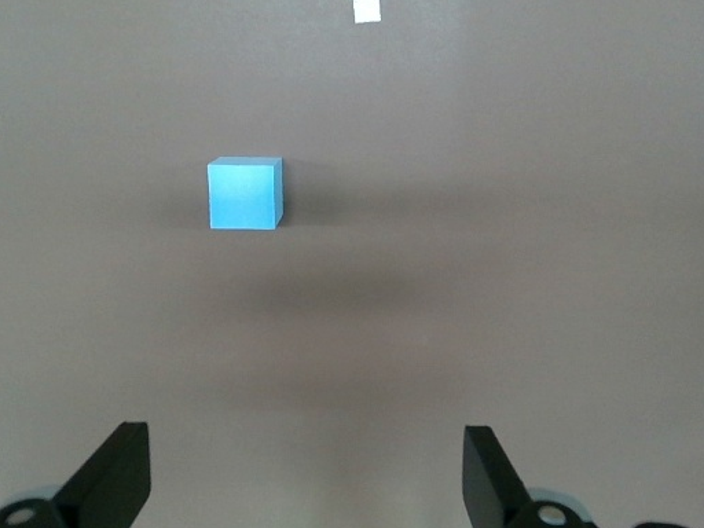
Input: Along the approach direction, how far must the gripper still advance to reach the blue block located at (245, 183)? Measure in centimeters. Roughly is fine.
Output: 33
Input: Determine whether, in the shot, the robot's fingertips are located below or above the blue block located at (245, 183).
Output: below
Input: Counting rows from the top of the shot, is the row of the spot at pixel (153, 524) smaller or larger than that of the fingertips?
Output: larger
